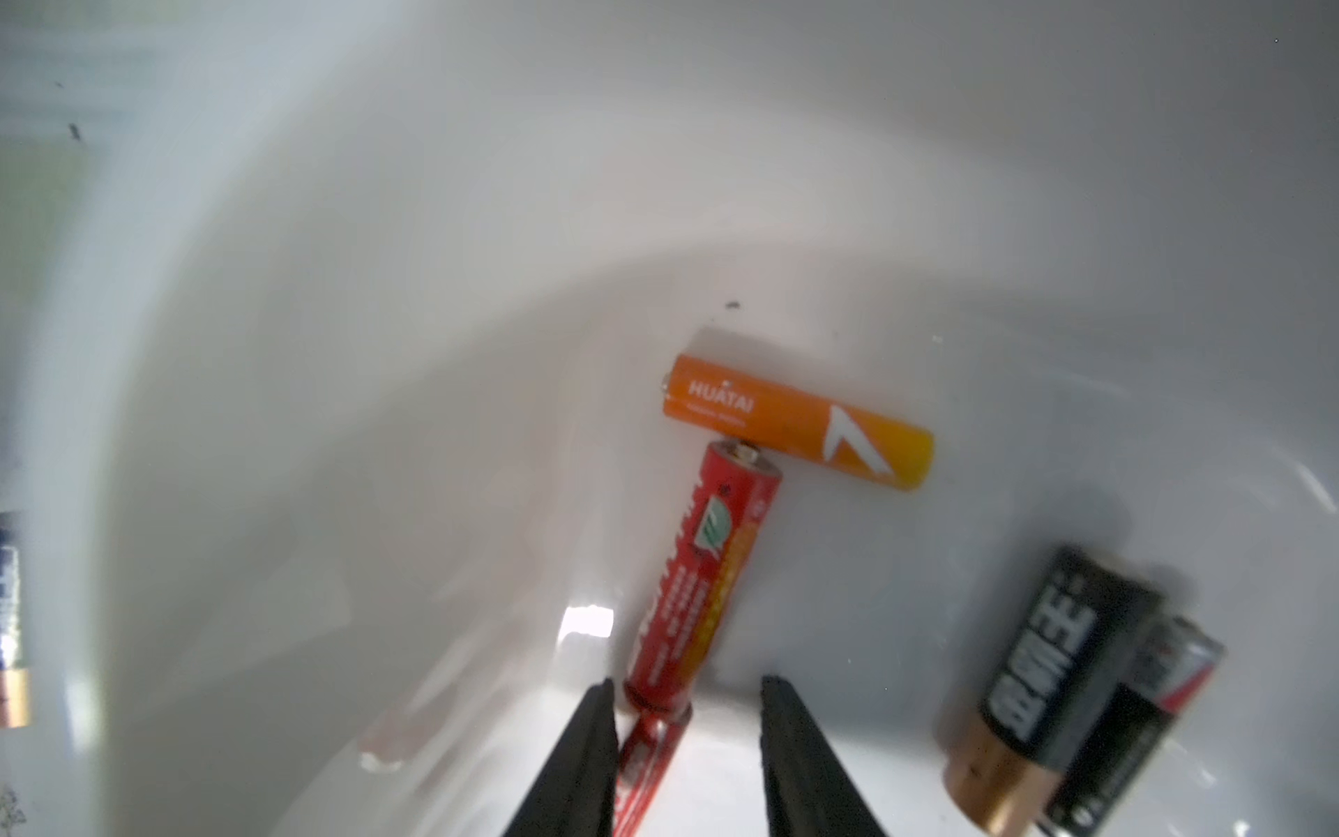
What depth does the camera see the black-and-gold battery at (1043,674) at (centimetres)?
About 8 cm.
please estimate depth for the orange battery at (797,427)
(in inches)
Its depth is about 3 in.
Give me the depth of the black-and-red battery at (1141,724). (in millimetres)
82 mm or so.
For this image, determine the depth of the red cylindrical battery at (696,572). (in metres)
Close to 0.08 m.
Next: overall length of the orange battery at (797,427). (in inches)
Around 2 in, longest side.
